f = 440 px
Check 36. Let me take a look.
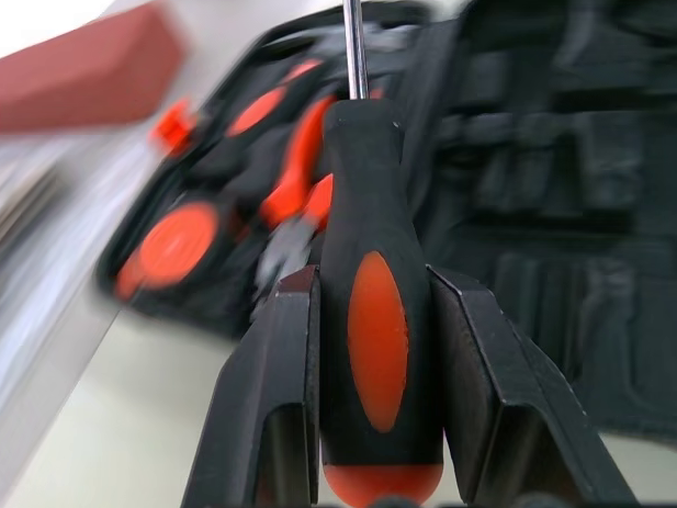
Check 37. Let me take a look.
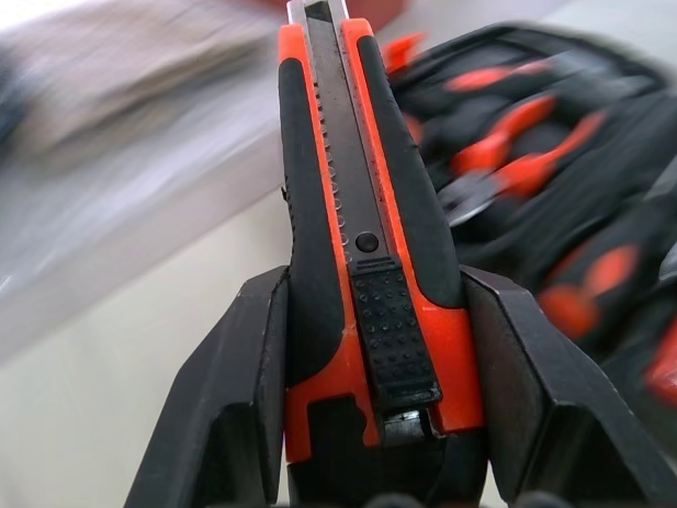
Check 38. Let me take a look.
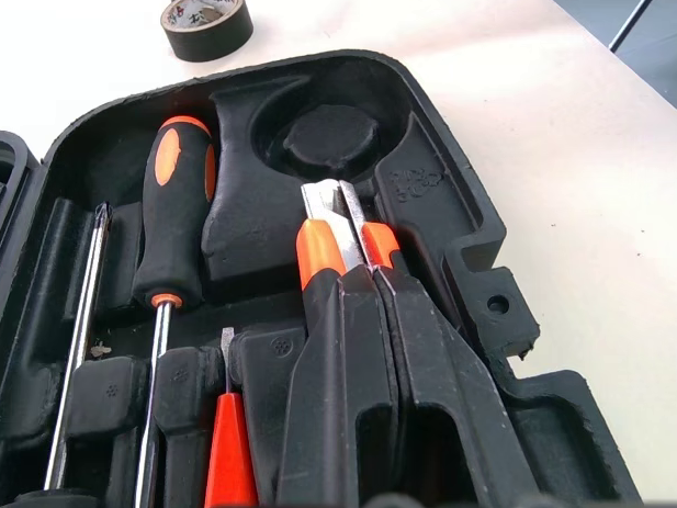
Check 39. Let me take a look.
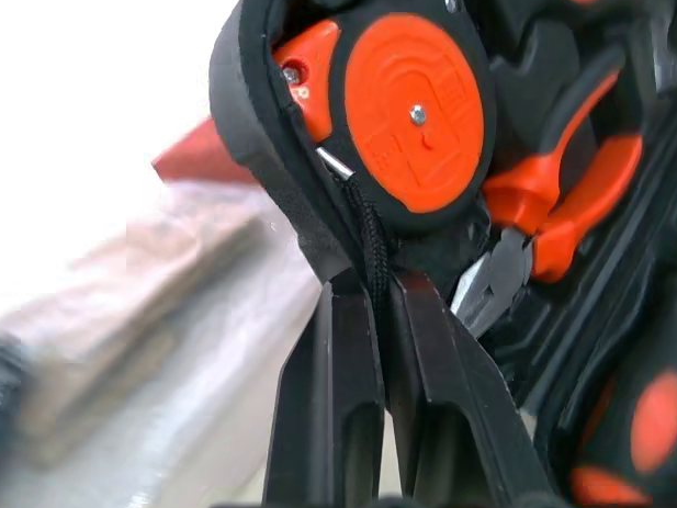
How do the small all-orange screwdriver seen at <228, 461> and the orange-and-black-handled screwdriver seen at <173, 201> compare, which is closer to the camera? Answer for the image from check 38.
The small all-orange screwdriver
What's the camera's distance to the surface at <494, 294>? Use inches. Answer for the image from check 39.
5.2 inches
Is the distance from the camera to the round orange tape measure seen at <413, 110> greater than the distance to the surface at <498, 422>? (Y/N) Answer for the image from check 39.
Y
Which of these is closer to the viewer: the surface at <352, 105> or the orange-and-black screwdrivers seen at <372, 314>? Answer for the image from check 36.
The orange-and-black screwdrivers seen at <372, 314>
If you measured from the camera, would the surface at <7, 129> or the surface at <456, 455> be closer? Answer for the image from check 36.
The surface at <456, 455>
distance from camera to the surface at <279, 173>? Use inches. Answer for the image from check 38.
5.7 inches
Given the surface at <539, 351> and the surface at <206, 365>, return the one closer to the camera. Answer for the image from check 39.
The surface at <539, 351>
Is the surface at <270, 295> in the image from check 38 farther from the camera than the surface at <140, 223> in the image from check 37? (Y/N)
N
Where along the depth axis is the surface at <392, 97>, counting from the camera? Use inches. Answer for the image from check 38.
6.4 inches
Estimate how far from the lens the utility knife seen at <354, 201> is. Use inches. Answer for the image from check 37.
4.0 inches
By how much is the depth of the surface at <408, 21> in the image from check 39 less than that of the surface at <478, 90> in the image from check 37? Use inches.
6.9 inches
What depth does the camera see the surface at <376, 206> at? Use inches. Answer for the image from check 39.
3.5 inches
